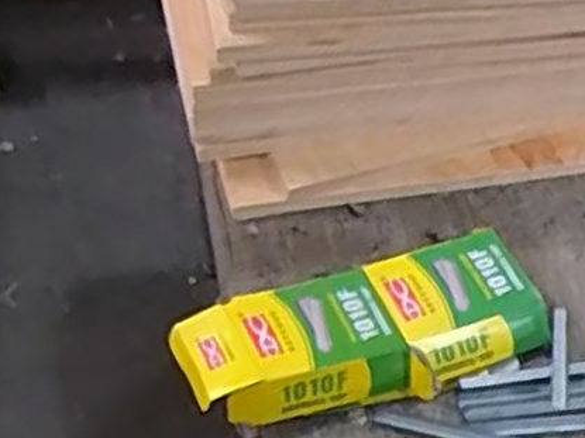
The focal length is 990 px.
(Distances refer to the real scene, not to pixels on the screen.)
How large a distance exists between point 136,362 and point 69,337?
10.2 cm

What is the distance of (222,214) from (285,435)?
0.663ft

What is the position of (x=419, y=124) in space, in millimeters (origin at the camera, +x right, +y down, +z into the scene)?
(102, -75, 790)

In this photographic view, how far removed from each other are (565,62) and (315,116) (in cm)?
20.0

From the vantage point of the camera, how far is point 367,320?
0.673 metres

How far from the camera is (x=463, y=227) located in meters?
0.773

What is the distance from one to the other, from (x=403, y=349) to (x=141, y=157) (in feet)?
3.130

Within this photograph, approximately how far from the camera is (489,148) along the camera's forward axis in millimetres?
810

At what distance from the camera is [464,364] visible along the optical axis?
2.214 feet

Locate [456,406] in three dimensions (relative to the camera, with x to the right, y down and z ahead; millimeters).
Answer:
(112, 128, 659)

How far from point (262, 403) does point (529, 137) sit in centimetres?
34.9

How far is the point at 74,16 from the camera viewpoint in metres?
1.714

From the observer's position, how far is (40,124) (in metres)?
1.598

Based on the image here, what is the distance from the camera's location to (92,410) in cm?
132.2

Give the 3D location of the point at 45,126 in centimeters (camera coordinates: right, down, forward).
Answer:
(-38.5, -14.4, 159.7)

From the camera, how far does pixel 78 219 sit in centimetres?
146.1

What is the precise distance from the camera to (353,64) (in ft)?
2.324
